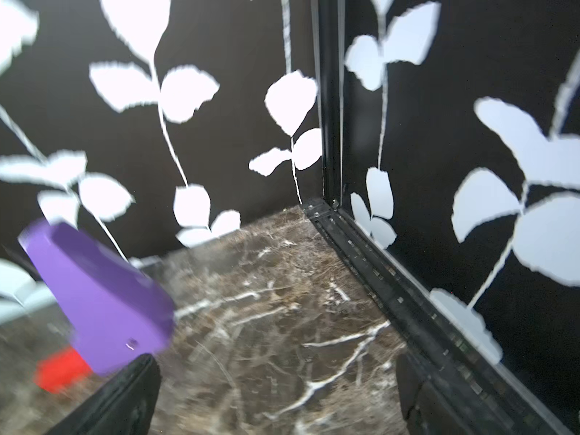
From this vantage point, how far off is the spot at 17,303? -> 44.5 cm or so.
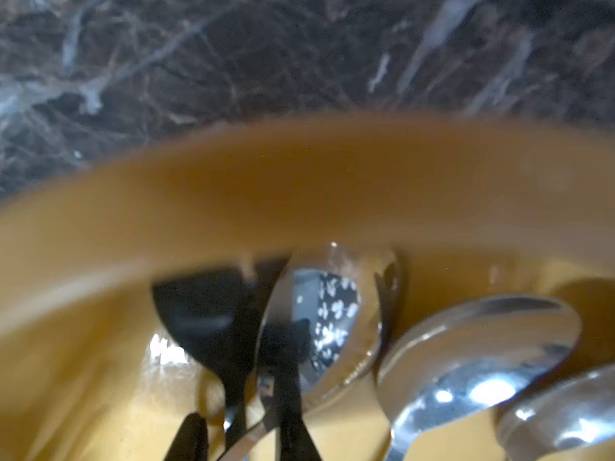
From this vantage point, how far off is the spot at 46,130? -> 6.9 cm or so.
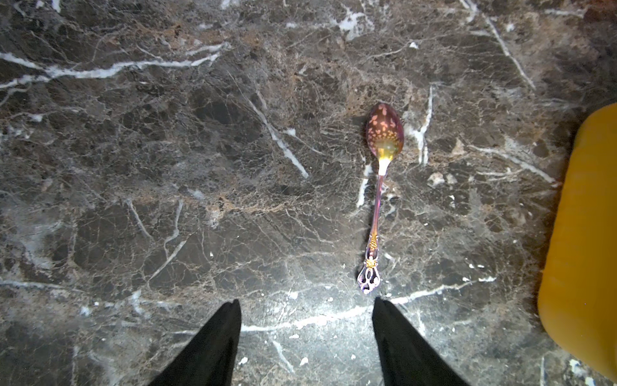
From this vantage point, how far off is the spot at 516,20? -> 21.5 cm or so.
